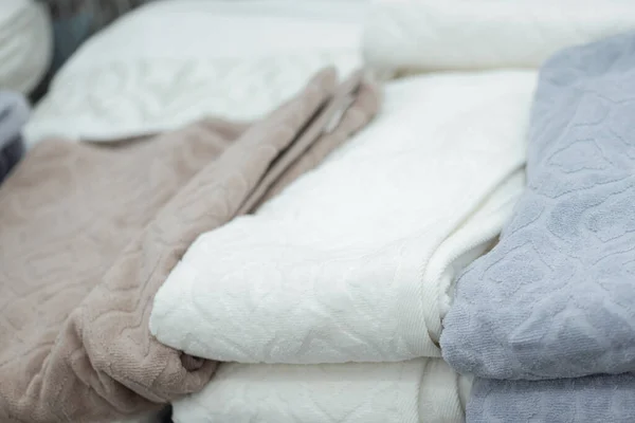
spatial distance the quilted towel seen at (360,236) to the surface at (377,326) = 13 cm
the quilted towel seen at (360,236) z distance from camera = 113 cm
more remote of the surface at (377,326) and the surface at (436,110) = the surface at (436,110)
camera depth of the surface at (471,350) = 97 cm
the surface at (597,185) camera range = 105 cm
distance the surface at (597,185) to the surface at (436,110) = 36 cm
